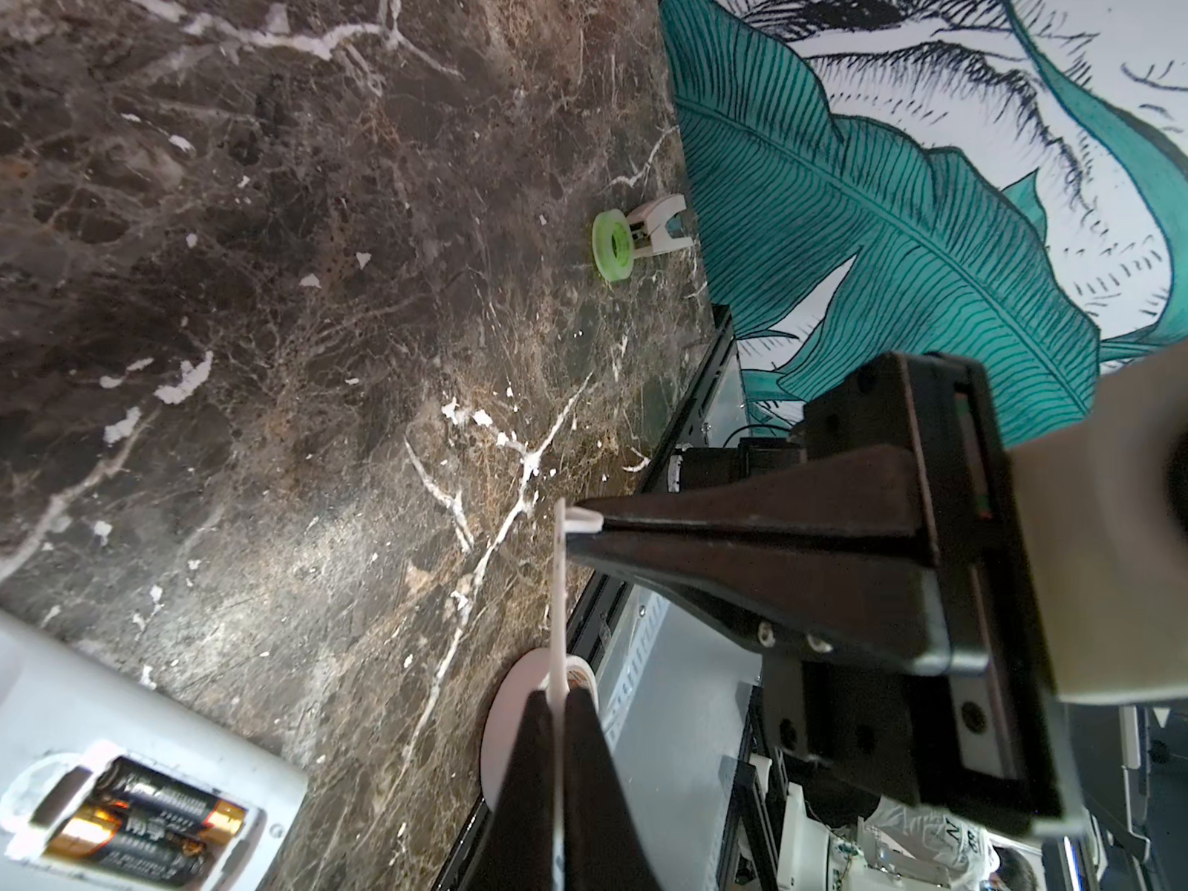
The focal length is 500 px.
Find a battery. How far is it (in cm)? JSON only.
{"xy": [197, 814], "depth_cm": 15.0}
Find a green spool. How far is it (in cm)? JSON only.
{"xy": [608, 227], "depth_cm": 39.7}
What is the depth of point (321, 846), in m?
0.20
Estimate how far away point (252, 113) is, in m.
0.18
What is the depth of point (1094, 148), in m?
0.47
